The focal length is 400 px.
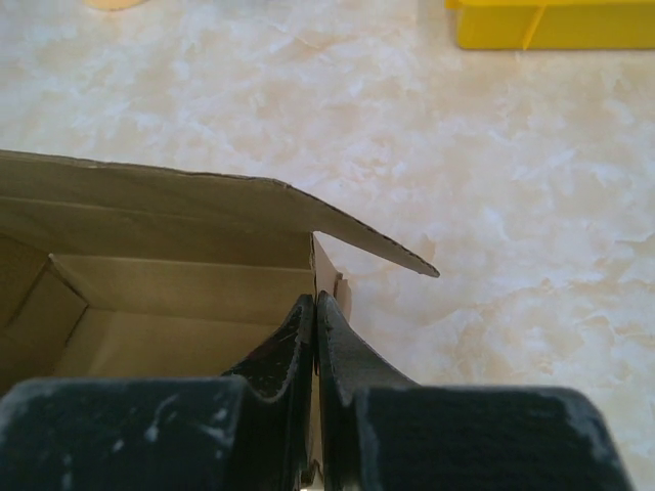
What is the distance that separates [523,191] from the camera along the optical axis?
10.85 inches

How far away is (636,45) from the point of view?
1.010ft

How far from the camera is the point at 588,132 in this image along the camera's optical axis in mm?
289

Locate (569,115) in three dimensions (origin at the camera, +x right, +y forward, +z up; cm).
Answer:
(18.1, 29.6, 10.0)

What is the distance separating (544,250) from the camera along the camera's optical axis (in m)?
0.26

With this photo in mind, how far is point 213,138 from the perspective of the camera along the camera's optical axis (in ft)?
1.03

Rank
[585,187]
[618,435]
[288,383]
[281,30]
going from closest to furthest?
[288,383] < [618,435] < [585,187] < [281,30]

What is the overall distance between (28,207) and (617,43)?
0.40 m

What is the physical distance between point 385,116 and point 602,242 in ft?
0.57

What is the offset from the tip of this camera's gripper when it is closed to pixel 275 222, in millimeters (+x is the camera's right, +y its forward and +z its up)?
(-16, 7, 30)

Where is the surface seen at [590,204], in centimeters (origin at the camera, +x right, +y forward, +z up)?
(17.8, 26.9, 3.0)

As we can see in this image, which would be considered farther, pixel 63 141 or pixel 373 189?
pixel 63 141

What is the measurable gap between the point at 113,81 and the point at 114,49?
1.51 inches

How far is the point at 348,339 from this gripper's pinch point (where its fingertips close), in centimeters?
5.0

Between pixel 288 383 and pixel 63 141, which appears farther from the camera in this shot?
pixel 63 141

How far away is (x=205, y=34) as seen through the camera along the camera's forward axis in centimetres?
35.7

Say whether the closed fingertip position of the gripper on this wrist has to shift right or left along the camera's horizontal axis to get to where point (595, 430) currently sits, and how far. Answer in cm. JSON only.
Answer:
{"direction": "right", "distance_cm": 2.6}

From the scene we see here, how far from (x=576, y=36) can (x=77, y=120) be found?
0.40 meters

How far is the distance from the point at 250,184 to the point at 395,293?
15.8 cm

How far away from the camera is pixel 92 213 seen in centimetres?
17.1

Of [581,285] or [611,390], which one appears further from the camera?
[581,285]

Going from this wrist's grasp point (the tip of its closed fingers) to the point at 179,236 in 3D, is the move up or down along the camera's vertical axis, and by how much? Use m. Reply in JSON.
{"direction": "up", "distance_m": 0.026}

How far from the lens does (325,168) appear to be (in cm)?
29.5

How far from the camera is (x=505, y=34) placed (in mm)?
304

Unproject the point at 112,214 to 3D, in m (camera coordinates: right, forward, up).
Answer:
(-0.092, 0.170, 0.015)

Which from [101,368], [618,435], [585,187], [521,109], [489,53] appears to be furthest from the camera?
[489,53]

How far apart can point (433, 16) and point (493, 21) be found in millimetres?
68
